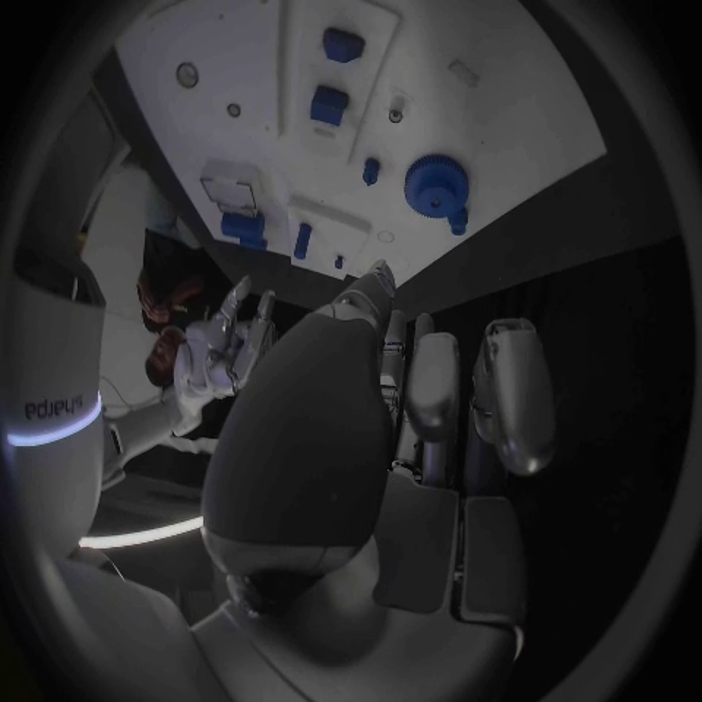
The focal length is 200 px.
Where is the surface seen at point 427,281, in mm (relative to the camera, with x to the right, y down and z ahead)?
(133, -103, 340)

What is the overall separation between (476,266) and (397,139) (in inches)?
7.88

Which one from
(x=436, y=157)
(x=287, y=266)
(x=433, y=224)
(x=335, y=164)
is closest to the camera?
(x=436, y=157)

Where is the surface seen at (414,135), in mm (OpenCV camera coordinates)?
(48, -138, 118)

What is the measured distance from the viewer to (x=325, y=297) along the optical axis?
54.4 centimetres

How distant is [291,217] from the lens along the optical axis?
22.8 centimetres

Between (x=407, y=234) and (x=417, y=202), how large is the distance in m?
0.08

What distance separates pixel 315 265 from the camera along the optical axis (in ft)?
1.12

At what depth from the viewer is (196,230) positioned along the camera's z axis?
303mm

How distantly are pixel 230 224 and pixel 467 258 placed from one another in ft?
1.11

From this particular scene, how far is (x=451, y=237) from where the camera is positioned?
8.56 inches

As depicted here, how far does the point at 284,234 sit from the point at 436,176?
0.24 meters

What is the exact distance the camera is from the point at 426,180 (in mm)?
143

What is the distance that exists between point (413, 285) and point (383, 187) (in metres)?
0.21

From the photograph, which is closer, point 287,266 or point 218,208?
point 218,208

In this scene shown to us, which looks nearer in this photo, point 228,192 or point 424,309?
point 228,192

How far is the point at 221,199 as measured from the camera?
0.19 meters

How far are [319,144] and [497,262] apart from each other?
0.25 m

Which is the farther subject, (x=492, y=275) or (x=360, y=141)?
(x=492, y=275)

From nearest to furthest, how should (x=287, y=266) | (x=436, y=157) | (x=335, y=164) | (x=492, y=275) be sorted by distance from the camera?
1. (x=436, y=157)
2. (x=335, y=164)
3. (x=492, y=275)
4. (x=287, y=266)

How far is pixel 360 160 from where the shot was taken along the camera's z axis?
0.15 meters

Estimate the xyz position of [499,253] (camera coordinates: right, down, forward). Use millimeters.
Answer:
(191, -104, 210)

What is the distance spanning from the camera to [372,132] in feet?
0.41
